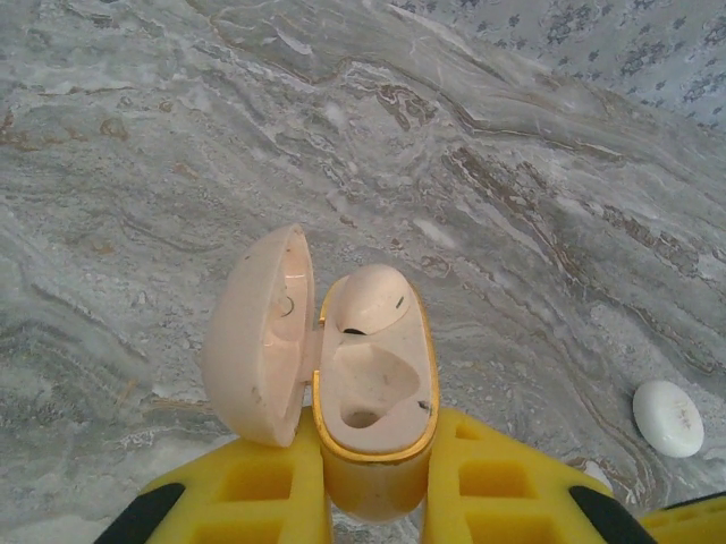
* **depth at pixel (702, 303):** 408 millimeters
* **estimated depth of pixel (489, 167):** 365 millimeters
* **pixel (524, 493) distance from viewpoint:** 68 millimeters
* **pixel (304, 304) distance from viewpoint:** 87 millimeters
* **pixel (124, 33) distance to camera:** 272 millimeters
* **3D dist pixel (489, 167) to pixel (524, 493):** 331 millimeters
